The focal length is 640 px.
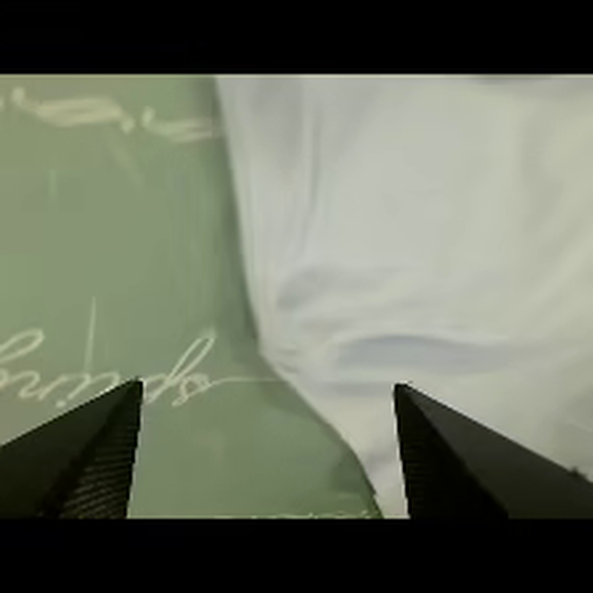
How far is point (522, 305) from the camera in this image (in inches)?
11.75

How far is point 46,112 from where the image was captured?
0.187 metres

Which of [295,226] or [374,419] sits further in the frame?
[374,419]

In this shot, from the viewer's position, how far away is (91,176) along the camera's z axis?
20.3 centimetres

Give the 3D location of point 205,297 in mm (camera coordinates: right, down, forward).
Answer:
(-28, -3, 247)

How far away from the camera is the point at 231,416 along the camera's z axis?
0.299 meters

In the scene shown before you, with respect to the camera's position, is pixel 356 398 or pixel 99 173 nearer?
pixel 99 173

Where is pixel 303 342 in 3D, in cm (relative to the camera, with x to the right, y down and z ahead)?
(1.2, 1.6, 27.8)

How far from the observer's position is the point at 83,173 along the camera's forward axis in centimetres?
20.2

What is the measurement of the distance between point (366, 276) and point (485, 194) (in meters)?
0.056

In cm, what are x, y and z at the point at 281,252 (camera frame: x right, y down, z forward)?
(0.2, -2.0, 24.2)

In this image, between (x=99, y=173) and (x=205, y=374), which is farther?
(x=205, y=374)

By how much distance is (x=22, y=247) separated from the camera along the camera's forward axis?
0.700 feet

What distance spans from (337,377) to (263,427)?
45mm

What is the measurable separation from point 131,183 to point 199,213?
0.026 meters

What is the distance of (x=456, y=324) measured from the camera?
0.967 ft

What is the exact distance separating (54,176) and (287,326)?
0.113m

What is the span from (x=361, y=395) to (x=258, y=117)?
6.24 inches

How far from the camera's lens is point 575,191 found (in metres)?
0.259

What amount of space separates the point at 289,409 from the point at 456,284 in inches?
3.83

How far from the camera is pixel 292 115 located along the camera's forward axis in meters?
0.206
